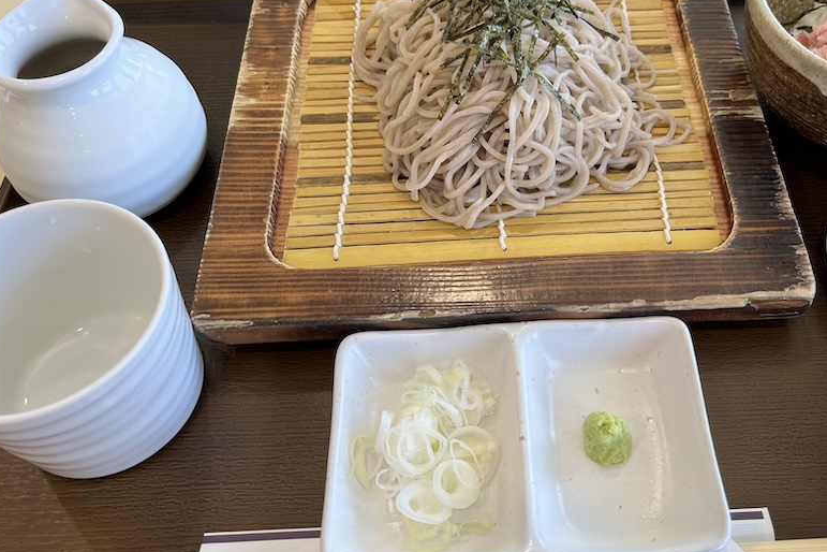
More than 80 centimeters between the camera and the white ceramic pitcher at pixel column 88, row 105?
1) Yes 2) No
2

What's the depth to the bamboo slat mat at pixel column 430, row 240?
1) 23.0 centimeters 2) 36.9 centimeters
2

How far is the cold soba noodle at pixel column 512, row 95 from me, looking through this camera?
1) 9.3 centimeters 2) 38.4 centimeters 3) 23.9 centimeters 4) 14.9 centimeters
2

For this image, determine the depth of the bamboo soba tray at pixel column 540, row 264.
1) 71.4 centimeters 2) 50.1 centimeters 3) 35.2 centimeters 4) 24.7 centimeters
3

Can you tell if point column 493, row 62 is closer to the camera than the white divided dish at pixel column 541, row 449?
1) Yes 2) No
2

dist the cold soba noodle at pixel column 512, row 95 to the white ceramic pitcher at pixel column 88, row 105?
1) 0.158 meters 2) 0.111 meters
1

